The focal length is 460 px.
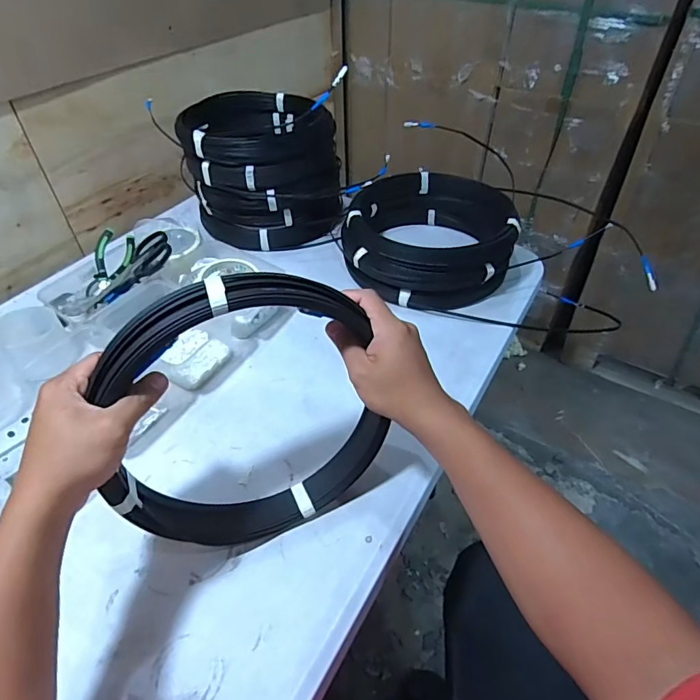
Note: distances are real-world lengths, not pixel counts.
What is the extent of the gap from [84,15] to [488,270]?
33.45 inches

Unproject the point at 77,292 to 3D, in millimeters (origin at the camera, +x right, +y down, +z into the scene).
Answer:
(-432, -91, 718)

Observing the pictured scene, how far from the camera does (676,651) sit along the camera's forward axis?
31.1 cm

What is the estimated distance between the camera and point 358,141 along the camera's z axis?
1545 mm

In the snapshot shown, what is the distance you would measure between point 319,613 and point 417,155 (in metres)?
1.284

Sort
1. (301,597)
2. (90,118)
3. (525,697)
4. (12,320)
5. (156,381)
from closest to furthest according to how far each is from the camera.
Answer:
(156,381)
(301,597)
(525,697)
(12,320)
(90,118)

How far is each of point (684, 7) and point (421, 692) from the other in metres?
1.495

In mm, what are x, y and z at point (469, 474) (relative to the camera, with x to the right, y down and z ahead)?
(100, 105, 390)

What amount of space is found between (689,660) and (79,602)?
0.507 meters

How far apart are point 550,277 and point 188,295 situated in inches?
53.24

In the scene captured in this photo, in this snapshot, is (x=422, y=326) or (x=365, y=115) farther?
(x=365, y=115)

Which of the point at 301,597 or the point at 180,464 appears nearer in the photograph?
the point at 301,597

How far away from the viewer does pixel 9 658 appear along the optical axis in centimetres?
27.3

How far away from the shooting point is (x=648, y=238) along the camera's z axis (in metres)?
1.206

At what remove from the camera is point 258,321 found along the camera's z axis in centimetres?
70.3

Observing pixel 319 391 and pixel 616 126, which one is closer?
pixel 319 391

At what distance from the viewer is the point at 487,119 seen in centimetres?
125.8

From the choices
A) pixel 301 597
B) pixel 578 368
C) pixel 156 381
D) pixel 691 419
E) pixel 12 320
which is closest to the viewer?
pixel 156 381

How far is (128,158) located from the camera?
0.989m

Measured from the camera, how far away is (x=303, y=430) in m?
0.590

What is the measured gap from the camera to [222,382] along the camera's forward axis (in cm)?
64.7

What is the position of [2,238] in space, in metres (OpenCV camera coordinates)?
(-0.642, -0.207, 0.834)

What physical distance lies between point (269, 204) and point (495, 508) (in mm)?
616
